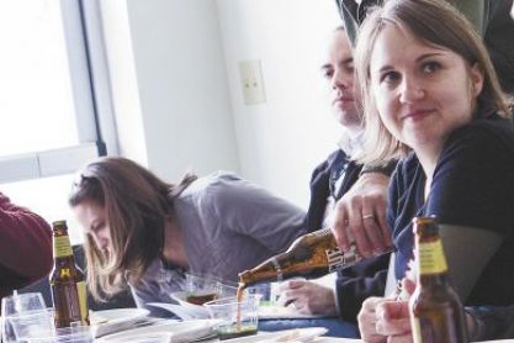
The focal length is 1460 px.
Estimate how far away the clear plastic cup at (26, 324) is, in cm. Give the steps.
Endpoints: (7, 325), (52, 315)
Actual size ≈ 6.7 cm
Size in the image = sqrt((52 - 7)^2 + (325 - 315)^2) = 46 px
Distance = focal length * actual size / size in the image = 1460 * 6.7 / 46 = 212.7 cm
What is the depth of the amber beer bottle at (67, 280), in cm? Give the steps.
Endpoints: (60, 220), (73, 326)
Actual size ≈ 16.2 cm
Size in the image = sqrt((73 - 60)^2 + (326 - 220)^2) = 107 px
Distance = focal length * actual size / size in the image = 1460 * 16.2 / 107 = 221.0 cm
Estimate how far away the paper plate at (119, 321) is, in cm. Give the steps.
Endpoints: (91, 325), (149, 317)
Actual size ≈ 9.6 cm
Size in the image = sqrt((149 - 91)^2 + (325 - 317)^2) = 59 px
Distance = focal length * actual size / size in the image = 1460 * 9.6 / 59 = 237.6 cm
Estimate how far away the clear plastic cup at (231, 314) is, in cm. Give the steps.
Endpoints: (203, 305), (259, 305)
Actual size ≈ 7.9 cm
Size in the image = 259 - 203 = 56 px
Distance = focal length * actual size / size in the image = 1460 * 7.9 / 56 = 206.0 cm
